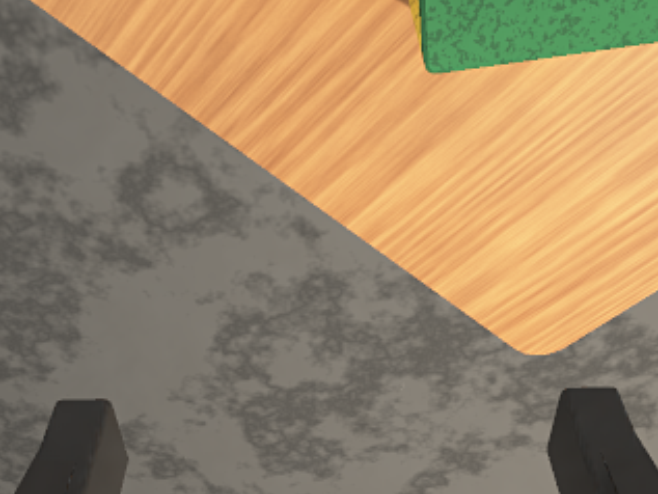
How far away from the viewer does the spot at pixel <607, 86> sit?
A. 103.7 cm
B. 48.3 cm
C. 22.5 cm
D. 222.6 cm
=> C.
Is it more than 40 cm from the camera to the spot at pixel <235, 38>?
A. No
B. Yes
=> A.
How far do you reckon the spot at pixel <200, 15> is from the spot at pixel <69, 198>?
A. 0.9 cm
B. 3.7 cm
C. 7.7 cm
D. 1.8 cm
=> C.
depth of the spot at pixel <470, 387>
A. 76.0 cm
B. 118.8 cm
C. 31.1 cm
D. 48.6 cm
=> C.
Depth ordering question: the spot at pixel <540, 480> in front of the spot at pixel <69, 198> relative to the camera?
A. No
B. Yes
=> A.
